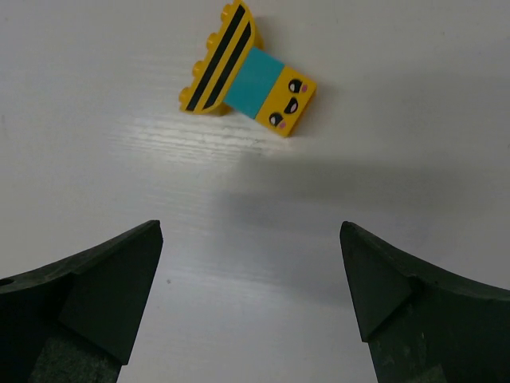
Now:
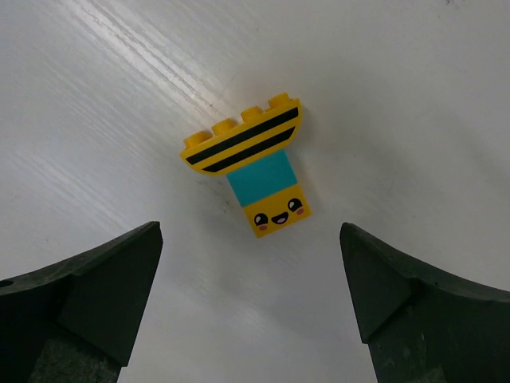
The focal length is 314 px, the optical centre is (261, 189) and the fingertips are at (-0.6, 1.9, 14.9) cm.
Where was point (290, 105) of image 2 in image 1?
[235, 7]
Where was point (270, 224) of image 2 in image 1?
[286, 117]
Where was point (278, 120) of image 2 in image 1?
[233, 26]
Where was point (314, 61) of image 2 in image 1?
out of view
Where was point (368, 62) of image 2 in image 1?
out of view
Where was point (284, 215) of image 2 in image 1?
[293, 101]
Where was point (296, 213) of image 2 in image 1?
[301, 92]
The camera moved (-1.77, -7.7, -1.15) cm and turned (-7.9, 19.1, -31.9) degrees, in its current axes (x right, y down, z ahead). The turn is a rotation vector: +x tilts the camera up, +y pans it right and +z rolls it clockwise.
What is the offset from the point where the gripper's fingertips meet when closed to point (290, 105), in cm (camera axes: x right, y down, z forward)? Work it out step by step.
Same point in image 1: (235, 7)
Lens distortion: small
With the camera's turn undone = (235, 7) rotated by (7.9, -19.1, 31.9) degrees = (252, -75)
Parallax in y = -75 − 105 = -180 px
Pixels from centre = -75 − 189 = -264 px
Depth = (focal length × move down − pixels from centre × move ahead) / parallax = (314 × (-7.7) − (-264) × (-1.15)) / (-180) = (-2417.8 − 303.6) / (-180) = -2721.4 / (-180) = 15.1 cm
Right of the camera = (x − centre x) × depth / focal length = (290 − 261) × 15.1 / 314 = 1.4 cm
Down from the camera = (y − centre y) × depth / focal length = (105 − 189) × 15.1 / 314 = -4.0 cm
From the fingertips = (right, down, depth) − fingertips = (1.4, -4.0, 15.1) − (-0.6, 1.9, 14.9) = (2.0, -5.9, 0.2) cm
Between the fingers? no
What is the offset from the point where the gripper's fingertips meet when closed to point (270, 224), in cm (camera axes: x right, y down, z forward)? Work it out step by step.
Same point in image 1: (286, 117)
Lens distortion: small
With the camera's turn undone = (286, 117) rotated by (7.9, -19.1, 31.9) degrees = (233, 67)
Parallax in y = 67 − 224 = -157 px
Pixels from centre = 67 − 189 = -122 px
Depth = (focal length × move down − pixels from centre × move ahead) / parallax = (314 × (-7.7) − (-122) × (-1.15)) / (-157) = (-2417.8 − 140.3) / (-157) = -2558.1 / (-157) = 16.3 cm
Right of the camera = (x − centre x) × depth / focal length = (270 − 261) × 16.3 / 314 = 0.5 cm
Down from the camera = (y − centre y) × depth / focal length = (224 − 189) × 16.3 / 314 = 1.8 cm
From the fingertips = (right, down, depth) − fingertips = (0.5, 1.8, 16.3) − (-0.6, 1.9, 14.9) = (1.1, -0.1, 1.4) cm
Between the fingers? maybe
